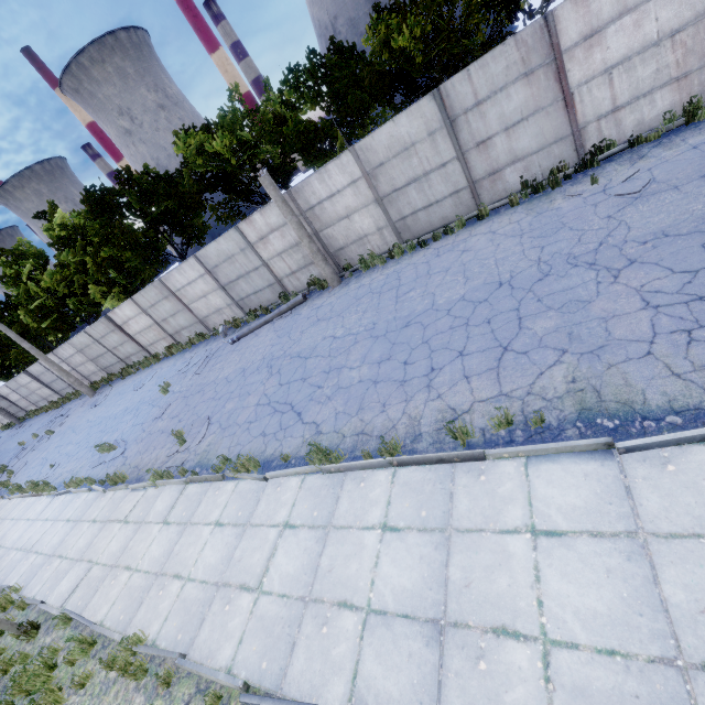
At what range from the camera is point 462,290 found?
867 centimetres

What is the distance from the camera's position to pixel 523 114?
32.1 ft

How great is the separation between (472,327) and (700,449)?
162 inches

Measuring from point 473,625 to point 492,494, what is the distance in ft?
4.82

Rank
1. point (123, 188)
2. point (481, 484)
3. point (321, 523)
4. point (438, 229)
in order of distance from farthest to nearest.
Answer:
point (123, 188) → point (438, 229) → point (321, 523) → point (481, 484)

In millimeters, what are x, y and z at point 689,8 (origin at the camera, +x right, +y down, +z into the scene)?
(7458, -7629, 7812)

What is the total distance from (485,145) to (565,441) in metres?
9.49

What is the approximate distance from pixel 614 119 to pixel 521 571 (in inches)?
447

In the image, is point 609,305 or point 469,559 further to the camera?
point 609,305

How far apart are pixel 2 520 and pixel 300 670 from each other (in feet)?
60.4

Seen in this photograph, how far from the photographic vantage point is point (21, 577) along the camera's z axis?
10234 millimetres

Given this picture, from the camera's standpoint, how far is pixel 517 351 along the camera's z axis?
6.20m

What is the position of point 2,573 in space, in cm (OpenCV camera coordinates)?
(-1108, 700, 1117)

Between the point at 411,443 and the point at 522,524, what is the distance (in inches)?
84.4

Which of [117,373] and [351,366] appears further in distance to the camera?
[117,373]

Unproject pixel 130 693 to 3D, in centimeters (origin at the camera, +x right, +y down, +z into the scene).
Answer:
(-338, 520, 538)

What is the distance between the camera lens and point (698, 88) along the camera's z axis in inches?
336

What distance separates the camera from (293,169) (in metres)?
19.7

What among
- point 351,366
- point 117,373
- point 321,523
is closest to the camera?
point 321,523

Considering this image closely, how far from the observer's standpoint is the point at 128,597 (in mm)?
7031

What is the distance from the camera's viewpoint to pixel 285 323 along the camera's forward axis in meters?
14.0

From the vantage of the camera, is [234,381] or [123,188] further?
[123,188]

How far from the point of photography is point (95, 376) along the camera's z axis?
26.6m
